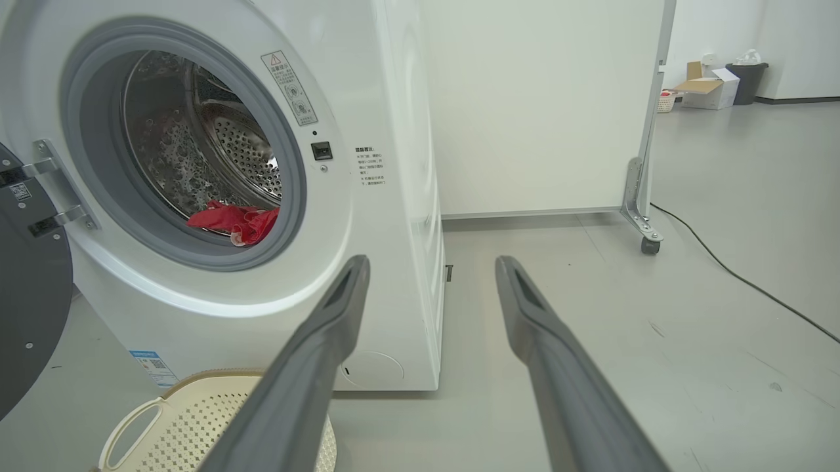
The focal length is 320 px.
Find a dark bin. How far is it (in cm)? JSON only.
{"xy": [748, 73], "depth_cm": 208.2}
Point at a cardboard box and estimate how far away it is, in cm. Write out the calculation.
Position in the image: (710, 90)
Endpoints: (684, 82), (734, 95)
Apparent size = sqrt((734 - 684)^2 + (95 - 82)^2) = 52 px
Actual size: about 34.8 cm
Distance from the camera = focal length * actual size / apparent size = 320 * 34.8 / 52 = 214.2 cm
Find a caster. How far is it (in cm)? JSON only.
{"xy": [648, 244], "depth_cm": 89.5}
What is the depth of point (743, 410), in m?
0.517
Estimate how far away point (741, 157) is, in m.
1.462
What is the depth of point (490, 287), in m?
0.873
